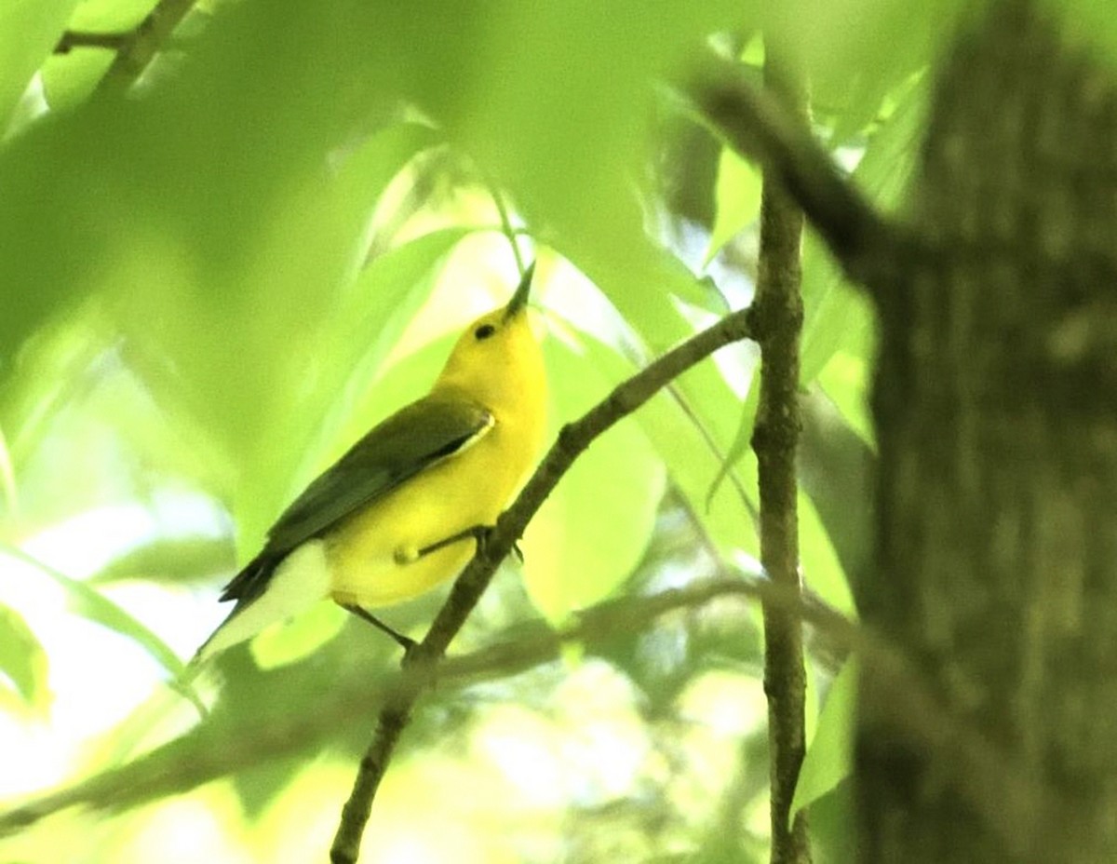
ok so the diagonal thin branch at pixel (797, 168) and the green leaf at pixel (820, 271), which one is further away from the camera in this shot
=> green leaf
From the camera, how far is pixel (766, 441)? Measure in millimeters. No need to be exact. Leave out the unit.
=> 669
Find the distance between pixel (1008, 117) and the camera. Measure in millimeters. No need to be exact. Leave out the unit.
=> 462
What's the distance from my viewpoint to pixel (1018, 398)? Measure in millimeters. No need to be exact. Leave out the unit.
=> 460
